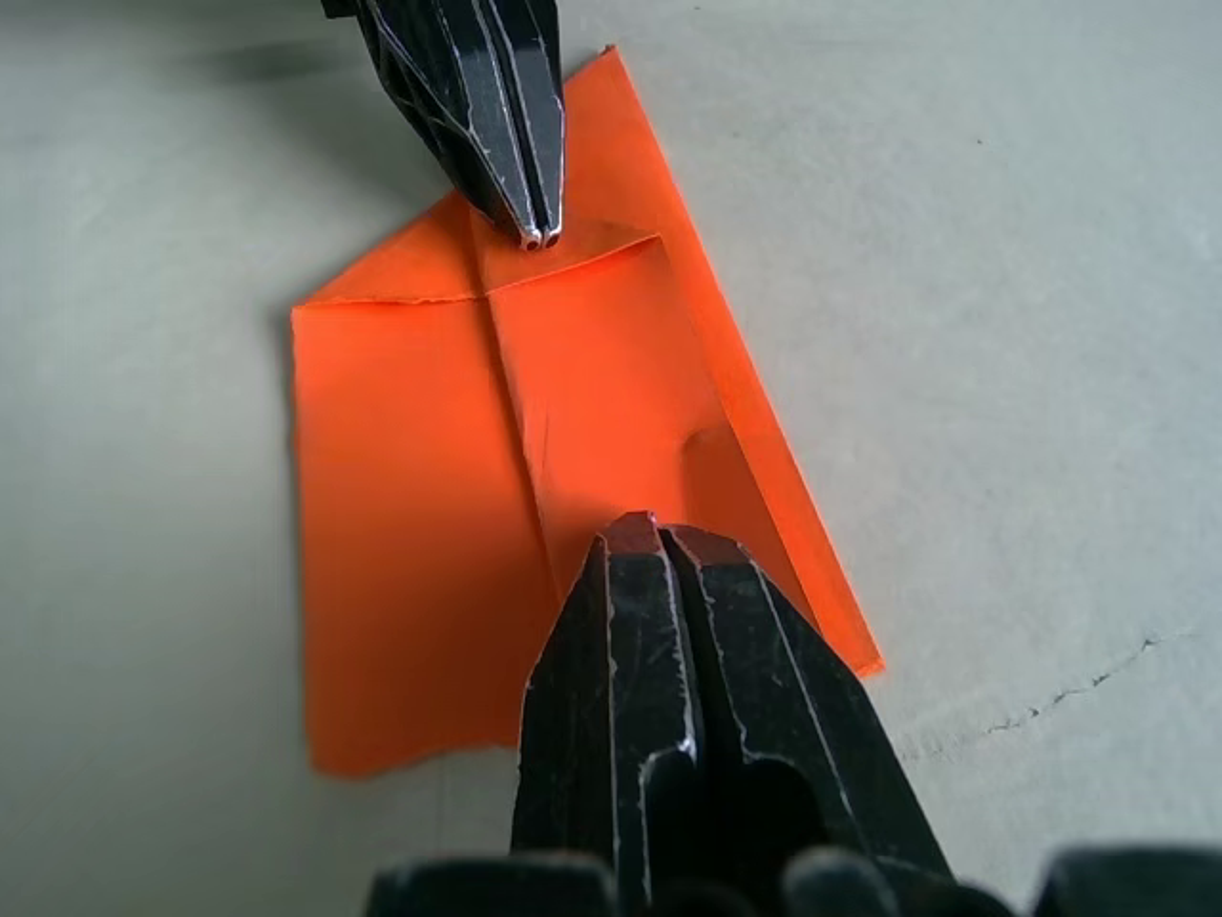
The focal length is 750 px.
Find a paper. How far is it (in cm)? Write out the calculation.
Pixel: (503, 400)
Endpoints: (302, 551), (747, 357)
Size in the image = √((747 − 302)² + (551 − 357)²) = 485 px
Real size ≈ 7.3 cm
Depth = focal length × real size / size in the image = 750 × 7.3 / 485 = 11.3 cm
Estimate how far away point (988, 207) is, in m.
0.148
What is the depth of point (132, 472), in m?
0.103
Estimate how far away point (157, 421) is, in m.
0.106
